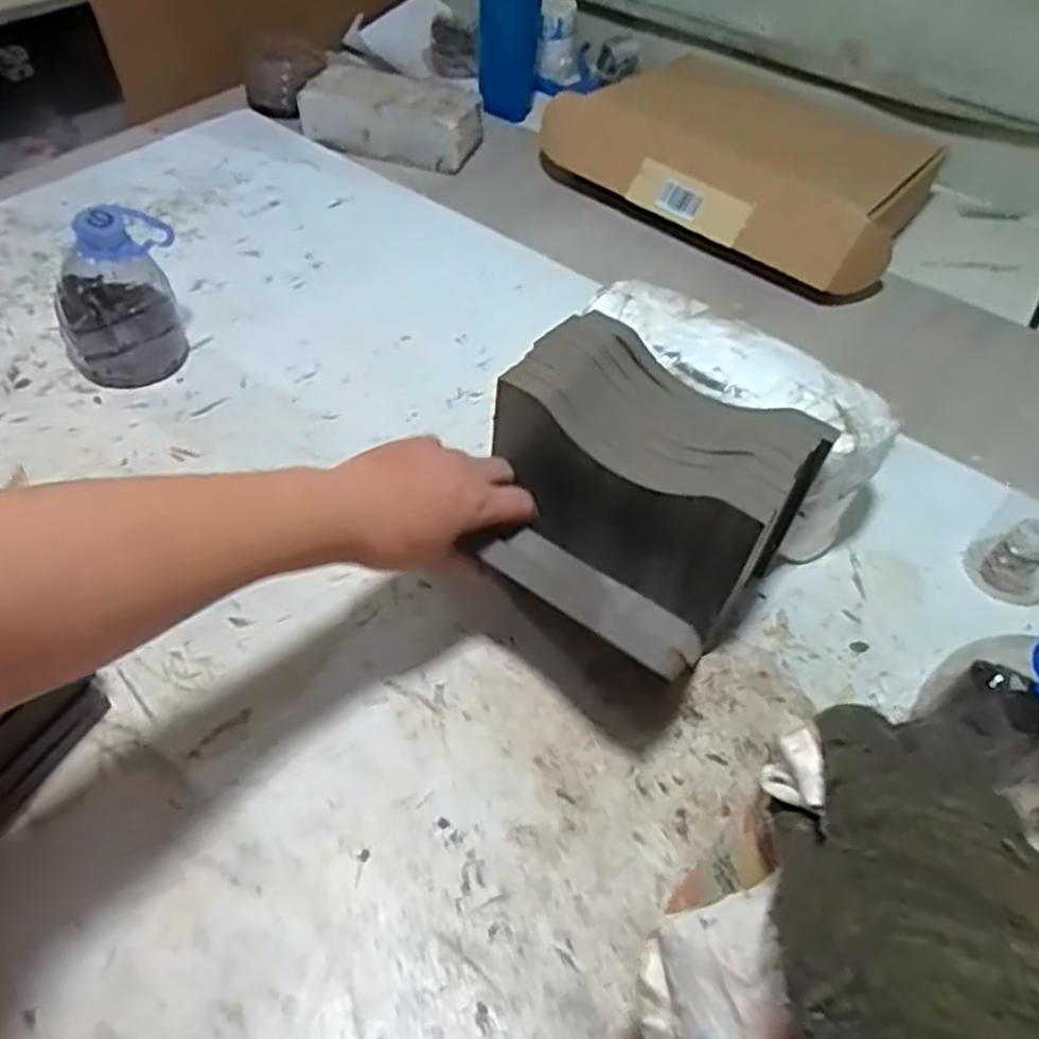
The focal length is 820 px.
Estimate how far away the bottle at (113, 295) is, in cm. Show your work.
Opposite edges: (120, 205), (120, 388)
Physical size ≈ 15.3 cm
Size in pixels = 388 - 205 = 183 px
Distance from the camera = focal length × physical size / size in pixels = 820 × 15.3 / 183 = 68.6 cm
